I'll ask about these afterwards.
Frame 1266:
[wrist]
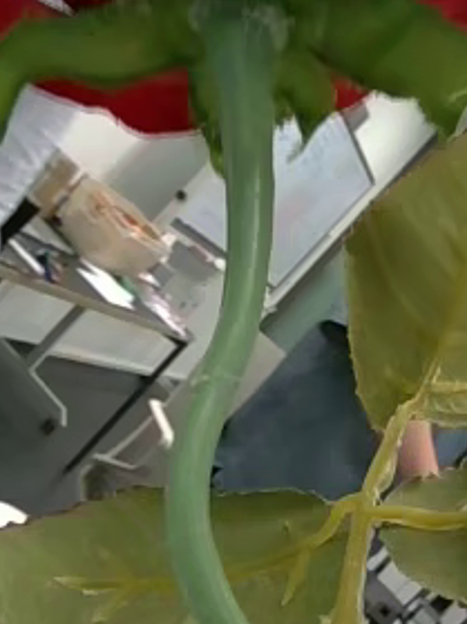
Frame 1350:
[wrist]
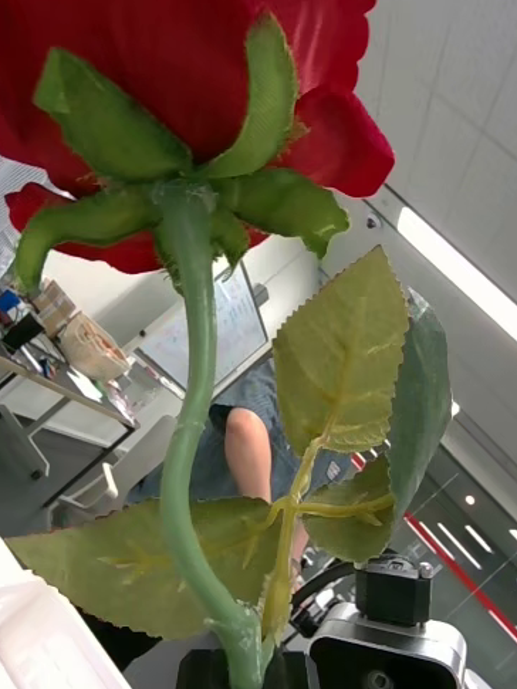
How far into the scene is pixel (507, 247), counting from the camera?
Maybe 3.30m.
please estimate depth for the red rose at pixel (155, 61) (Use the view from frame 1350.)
0.09m or so.
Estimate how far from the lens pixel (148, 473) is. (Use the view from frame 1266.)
Around 2.08m.
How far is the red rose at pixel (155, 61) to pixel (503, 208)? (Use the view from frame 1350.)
Estimated: 3.36m.
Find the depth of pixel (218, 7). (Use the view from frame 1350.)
Looks like 0.09m.
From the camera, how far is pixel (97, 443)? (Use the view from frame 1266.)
Its depth is about 3.69m.
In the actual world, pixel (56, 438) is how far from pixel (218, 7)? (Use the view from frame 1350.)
About 4.34m, straight-line.
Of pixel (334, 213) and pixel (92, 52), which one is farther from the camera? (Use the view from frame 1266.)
Pixel (334, 213) is the more distant one.
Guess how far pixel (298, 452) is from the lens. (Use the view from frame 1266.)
The camera is 1.45m from pixel (298, 452).
